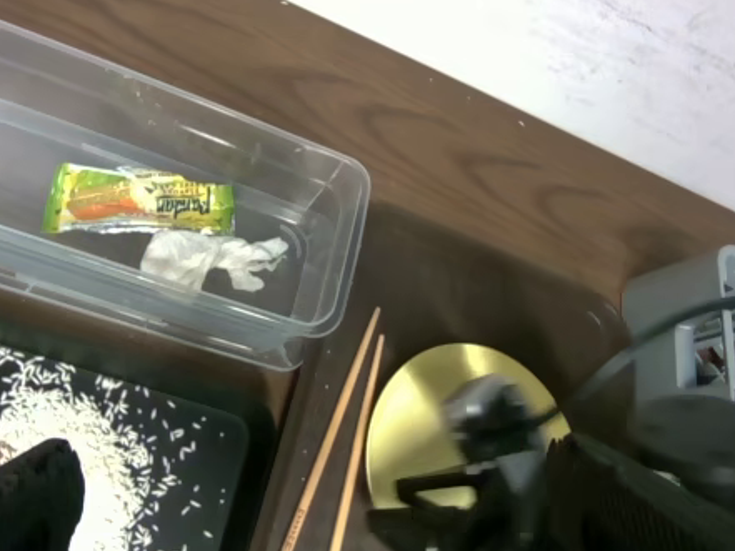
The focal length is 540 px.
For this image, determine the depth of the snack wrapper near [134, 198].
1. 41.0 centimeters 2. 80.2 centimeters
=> 1
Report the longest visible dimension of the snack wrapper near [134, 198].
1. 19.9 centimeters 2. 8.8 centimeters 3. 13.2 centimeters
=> 3
